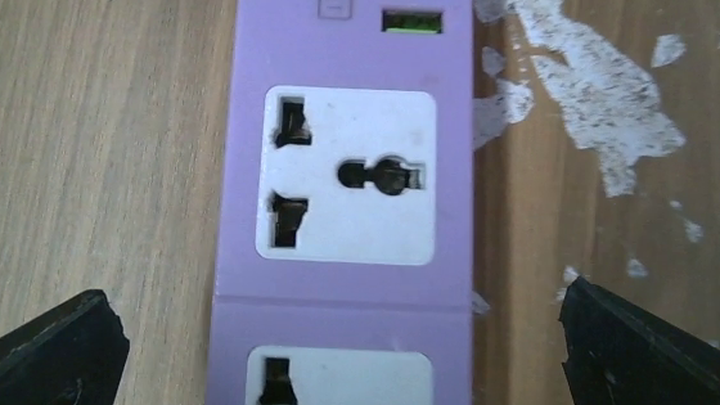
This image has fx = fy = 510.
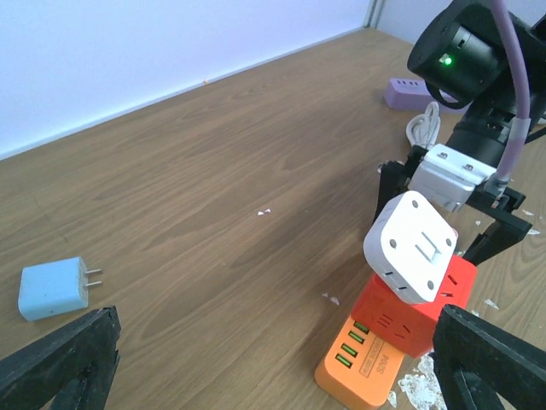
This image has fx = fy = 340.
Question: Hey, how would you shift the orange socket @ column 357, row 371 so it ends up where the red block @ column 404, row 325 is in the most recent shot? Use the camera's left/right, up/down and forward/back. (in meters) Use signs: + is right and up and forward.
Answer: 0.03, 0.04, -0.01

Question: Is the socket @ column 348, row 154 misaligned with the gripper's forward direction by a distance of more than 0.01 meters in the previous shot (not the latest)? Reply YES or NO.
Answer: YES

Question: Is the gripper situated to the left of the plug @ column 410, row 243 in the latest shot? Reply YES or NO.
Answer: YES

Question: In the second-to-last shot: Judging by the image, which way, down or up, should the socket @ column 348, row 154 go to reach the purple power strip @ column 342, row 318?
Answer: down

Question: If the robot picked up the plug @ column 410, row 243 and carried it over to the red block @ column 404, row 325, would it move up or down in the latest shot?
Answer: down

